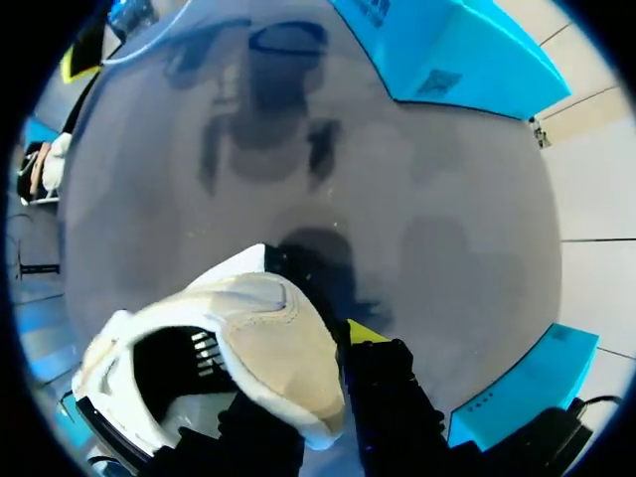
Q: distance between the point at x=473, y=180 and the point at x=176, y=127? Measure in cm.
33.8

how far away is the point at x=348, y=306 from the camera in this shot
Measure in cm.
17.5

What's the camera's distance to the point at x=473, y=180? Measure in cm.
19.0

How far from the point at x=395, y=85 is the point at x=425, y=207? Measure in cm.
13.4

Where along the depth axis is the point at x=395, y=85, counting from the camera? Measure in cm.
16.6

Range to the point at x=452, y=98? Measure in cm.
17.2

